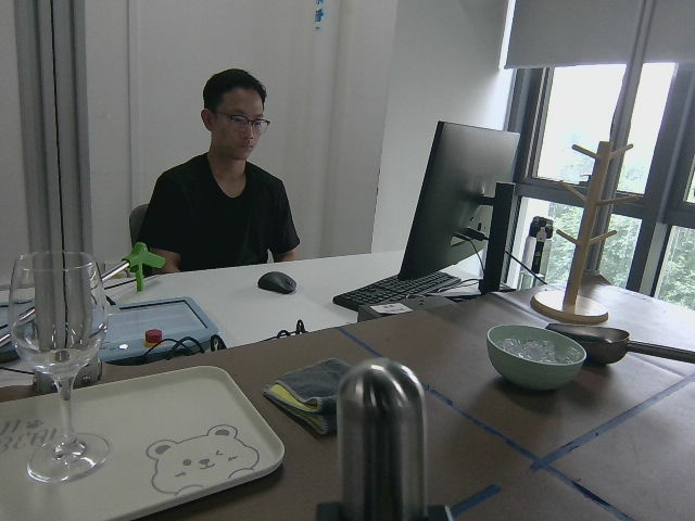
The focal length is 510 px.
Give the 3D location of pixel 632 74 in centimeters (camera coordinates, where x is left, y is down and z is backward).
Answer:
(-66.6, -44.3, -117.8)

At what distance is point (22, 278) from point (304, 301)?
0.888 metres

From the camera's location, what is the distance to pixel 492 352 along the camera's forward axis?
0.713 meters

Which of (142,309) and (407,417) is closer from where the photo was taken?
(407,417)

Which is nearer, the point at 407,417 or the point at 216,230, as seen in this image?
the point at 407,417

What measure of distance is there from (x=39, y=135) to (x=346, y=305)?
85.1 cm

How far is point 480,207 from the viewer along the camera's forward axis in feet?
4.121

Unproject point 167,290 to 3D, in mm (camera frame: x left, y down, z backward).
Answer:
(455, 68, -1274)

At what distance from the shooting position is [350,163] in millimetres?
2649

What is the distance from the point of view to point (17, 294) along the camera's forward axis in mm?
423

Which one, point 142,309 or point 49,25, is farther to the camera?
point 142,309

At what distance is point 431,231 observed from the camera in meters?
1.049

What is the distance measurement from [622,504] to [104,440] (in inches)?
20.48

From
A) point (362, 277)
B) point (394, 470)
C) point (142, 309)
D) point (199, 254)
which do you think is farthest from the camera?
point (199, 254)

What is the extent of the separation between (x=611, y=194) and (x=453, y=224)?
0.398 meters

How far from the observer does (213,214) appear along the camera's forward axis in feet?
5.396

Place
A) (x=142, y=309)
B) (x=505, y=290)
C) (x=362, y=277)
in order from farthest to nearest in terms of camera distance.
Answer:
1. (x=362, y=277)
2. (x=505, y=290)
3. (x=142, y=309)

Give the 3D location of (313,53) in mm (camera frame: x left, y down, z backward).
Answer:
(186, -1124, -2703)

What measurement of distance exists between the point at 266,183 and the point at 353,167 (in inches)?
37.28

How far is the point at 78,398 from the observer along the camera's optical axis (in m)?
0.577

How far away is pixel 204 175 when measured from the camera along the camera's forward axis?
1.657 m

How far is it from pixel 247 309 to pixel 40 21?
0.785m

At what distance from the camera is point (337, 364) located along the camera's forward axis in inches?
27.68
